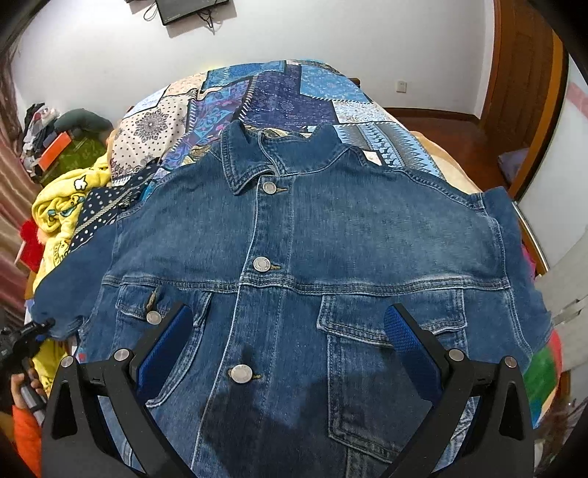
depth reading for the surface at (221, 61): 0.981 m.
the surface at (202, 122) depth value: 0.443 m.
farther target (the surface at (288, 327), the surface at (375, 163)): The surface at (375, 163).
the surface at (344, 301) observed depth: 0.182 m.
